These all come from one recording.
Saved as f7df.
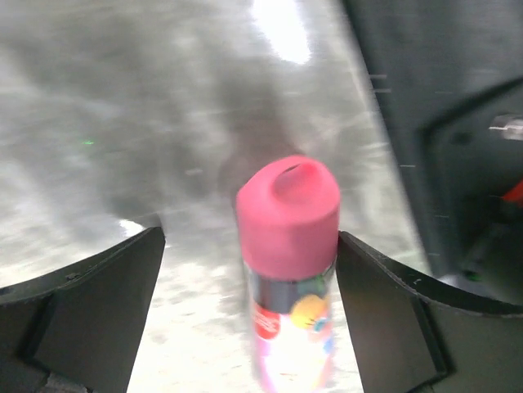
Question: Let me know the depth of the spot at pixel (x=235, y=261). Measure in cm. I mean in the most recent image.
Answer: 17.3 cm.

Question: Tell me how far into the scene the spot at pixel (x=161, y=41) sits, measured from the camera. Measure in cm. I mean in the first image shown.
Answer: 11.3 cm.

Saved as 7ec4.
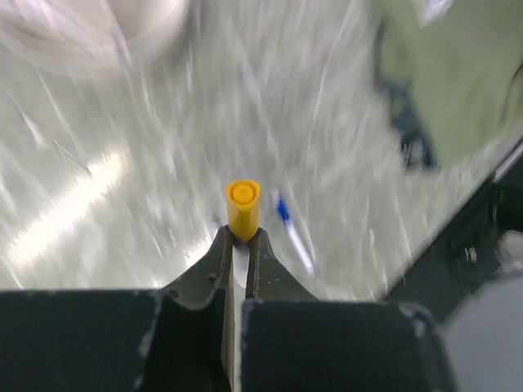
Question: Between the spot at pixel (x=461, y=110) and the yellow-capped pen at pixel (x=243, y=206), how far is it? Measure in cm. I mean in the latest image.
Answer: 40.0 cm.

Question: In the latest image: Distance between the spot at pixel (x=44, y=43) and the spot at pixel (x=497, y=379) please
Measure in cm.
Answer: 73.1 cm.

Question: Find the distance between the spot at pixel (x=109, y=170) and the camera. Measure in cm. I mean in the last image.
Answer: 31.5 cm.

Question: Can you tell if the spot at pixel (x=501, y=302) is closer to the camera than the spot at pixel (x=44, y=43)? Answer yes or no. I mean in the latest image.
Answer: No.

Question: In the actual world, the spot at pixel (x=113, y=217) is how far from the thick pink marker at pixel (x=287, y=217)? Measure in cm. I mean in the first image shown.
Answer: 7.9 cm.

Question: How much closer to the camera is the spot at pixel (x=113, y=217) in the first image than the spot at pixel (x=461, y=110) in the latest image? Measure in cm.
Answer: 25.1 cm.

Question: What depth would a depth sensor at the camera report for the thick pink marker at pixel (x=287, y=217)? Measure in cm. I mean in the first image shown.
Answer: 12.6 cm.

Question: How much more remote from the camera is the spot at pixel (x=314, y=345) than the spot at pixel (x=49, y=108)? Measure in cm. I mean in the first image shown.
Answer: 3.4 cm.

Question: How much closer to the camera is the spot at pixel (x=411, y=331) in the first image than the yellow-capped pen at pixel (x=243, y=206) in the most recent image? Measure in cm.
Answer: 3.8 cm.

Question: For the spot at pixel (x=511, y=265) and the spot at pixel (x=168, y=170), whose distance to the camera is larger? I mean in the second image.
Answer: The spot at pixel (x=511, y=265).

